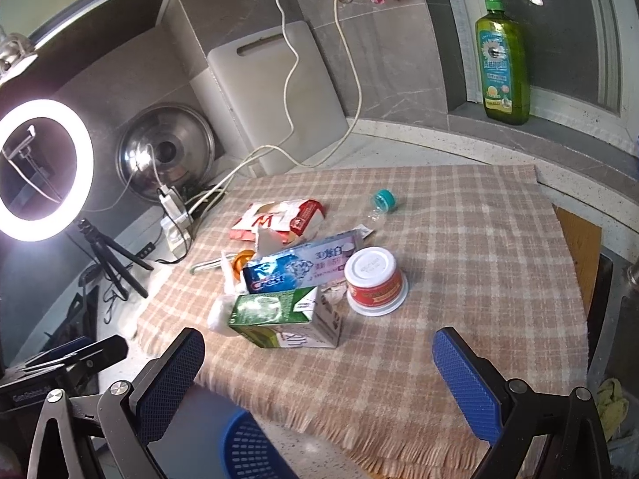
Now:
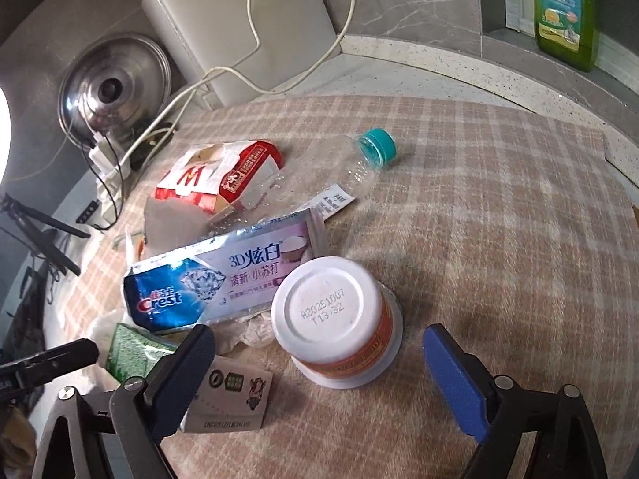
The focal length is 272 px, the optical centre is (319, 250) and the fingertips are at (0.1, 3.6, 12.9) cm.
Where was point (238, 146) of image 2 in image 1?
[295, 203]
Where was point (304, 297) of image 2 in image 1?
[360, 263]
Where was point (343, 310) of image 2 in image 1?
[379, 265]
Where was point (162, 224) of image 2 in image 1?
[266, 241]
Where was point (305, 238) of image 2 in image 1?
[353, 244]
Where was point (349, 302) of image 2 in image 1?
[382, 262]
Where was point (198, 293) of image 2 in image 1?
[296, 274]
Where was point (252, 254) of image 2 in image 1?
[327, 252]
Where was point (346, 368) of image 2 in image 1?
[383, 293]
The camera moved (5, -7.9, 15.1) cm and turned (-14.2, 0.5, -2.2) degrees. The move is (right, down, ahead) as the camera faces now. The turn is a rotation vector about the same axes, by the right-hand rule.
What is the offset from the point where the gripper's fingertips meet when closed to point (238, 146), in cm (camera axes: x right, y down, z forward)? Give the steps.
Match in image 1: (295, 203)
Lens distortion: too large to triangulate
Depth by eye ≈ 27.2 cm
Right of the camera ≈ -8.8 cm
Down from the camera ≈ -11.4 cm
Offset = (right, down, depth) − fingertips = (-8.8, -11.4, 27.2) − (0.1, 3.6, 12.9) = (-8.9, -15.0, 14.3) cm
If I closed now, would that point be between the fingertips? no
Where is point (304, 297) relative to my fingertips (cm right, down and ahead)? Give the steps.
Match in image 1: (360, 263)
Lens distortion: small
Without the rotation = (360, 263) rotated by (14.2, -0.5, 2.2) degrees = (359, 196)
Shift in y = 196 − 297 = -101 px
Pixels from centre = 196 − 250 = -54 px
Depth = (focal length × move down − pixels from centre × move ahead) ÷ shift = (272 × (-7.9) − (-54) × 15.1) ÷ (-101) = (-2148.8 − (-815.4)) ÷ (-101) = -1333.4 ÷ (-101) = 13.2 cm
Right of the camera = (x − centre x) × depth ÷ focal length = (304 − 319) × 13.2 ÷ 272 = -0.7 cm
Down from the camera = (y − centre y) × depth ÷ focal length = (297 − 250) × 13.2 ÷ 272 = 2.3 cm
Offset = (right, down, depth) − fingertips = (-0.7, 2.3, 13.2) − (0.1, 3.6, 12.9) = (-0.8, -1.3, 0.3) cm
If I closed now, would that point be between the fingertips? maybe
